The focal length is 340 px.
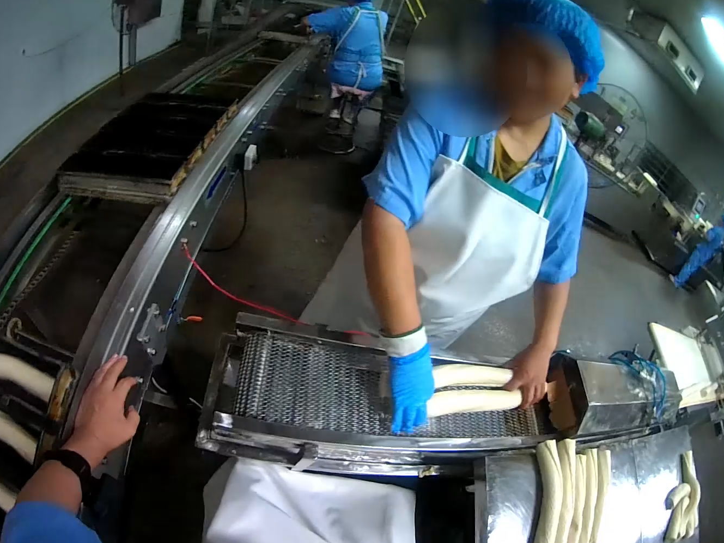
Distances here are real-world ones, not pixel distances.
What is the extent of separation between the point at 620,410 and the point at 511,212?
60.9cm

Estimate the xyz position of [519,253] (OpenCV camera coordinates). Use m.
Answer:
(0.296, -0.035, 0.583)

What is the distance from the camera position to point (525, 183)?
0.525 m

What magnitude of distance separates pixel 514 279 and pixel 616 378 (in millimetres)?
446

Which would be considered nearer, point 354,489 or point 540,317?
point 354,489

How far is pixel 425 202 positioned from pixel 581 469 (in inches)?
27.32

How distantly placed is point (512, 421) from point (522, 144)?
1.905 feet

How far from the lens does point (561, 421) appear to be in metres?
0.621

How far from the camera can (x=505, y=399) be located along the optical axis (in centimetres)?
63.6

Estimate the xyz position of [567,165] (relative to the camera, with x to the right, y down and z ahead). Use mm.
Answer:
(398, -207, 538)

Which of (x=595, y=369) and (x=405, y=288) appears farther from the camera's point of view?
(x=595, y=369)

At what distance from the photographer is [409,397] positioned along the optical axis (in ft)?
1.735

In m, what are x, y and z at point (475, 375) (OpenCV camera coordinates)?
(0.250, 0.225, 0.681)

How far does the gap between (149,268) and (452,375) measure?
67.3cm

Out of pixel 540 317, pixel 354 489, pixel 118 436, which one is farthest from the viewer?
pixel 540 317

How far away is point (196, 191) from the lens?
773 millimetres

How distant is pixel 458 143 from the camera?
19.91 inches

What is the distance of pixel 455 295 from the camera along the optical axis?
0.645 m

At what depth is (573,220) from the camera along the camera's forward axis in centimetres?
58.9

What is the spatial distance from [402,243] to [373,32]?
240.9cm

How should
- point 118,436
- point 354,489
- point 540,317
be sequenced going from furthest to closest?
point 540,317 → point 354,489 → point 118,436

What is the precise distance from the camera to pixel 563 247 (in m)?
0.640

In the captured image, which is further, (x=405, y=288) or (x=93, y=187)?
(x=93, y=187)
